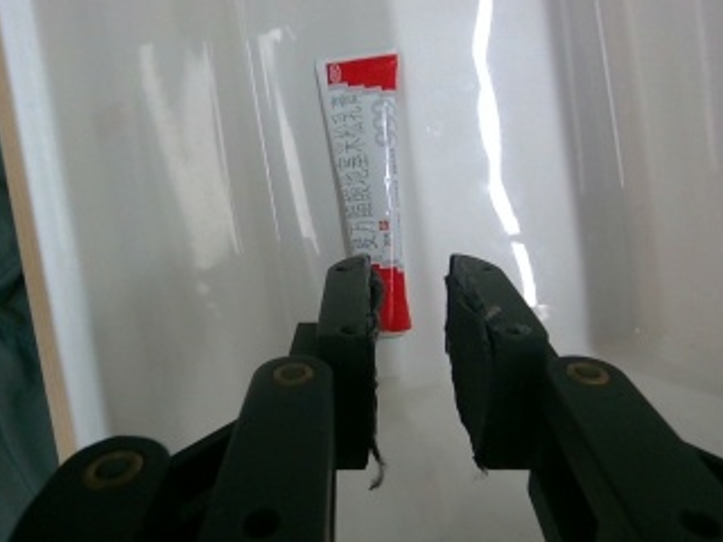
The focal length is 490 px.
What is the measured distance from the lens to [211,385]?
0.220 m

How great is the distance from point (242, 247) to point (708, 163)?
20.0 centimetres

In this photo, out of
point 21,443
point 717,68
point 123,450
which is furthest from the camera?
point 21,443

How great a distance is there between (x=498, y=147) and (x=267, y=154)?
3.86 inches

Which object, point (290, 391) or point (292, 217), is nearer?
point (290, 391)

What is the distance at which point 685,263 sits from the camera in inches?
8.00

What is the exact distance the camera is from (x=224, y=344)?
21.8cm

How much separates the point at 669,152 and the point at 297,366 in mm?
197

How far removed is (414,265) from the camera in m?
0.212

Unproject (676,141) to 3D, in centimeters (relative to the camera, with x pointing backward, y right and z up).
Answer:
(-20.0, 13.1, 5.4)

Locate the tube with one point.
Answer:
(373,170)

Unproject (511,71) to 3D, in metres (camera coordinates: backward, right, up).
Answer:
(-0.204, 0.063, 0.084)

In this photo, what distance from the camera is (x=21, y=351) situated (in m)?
0.351

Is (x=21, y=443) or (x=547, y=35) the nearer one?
(x=547, y=35)

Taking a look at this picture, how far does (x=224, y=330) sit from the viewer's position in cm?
21.8

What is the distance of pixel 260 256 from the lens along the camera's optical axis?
215mm

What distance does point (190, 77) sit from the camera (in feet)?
0.688

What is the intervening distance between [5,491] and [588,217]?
1.372ft
